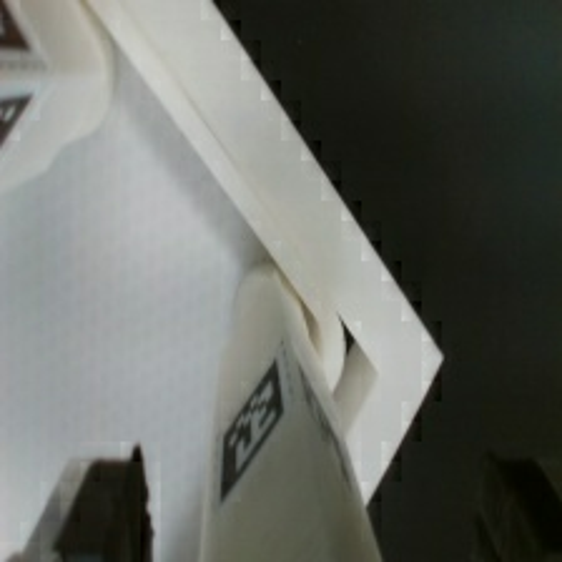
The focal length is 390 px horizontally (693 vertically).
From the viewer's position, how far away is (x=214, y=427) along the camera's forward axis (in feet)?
0.43

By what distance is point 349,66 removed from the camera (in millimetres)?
179

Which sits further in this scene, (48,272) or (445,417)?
(445,417)

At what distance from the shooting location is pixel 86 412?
0.19m

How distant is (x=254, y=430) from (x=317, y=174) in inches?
2.75

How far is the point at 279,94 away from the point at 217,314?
0.214ft

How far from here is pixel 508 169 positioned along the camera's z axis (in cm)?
19.3

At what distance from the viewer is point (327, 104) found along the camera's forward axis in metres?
0.18

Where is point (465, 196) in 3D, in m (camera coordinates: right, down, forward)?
(0.088, -0.022, 0.193)

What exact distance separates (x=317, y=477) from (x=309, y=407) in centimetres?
1.9

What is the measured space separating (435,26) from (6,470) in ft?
0.77

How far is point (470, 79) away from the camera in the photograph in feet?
0.61

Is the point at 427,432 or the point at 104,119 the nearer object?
the point at 104,119

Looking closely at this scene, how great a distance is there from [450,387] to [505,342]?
31mm

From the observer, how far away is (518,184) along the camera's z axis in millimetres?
195

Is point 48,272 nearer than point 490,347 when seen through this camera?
Yes

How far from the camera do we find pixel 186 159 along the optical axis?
0.18 metres

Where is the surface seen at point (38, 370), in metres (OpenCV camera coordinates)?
(-0.115, 0.025, 0.186)

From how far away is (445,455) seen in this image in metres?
0.21

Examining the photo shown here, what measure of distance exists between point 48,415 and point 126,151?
0.268ft

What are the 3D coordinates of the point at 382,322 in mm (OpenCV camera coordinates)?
(42, 11, 169)
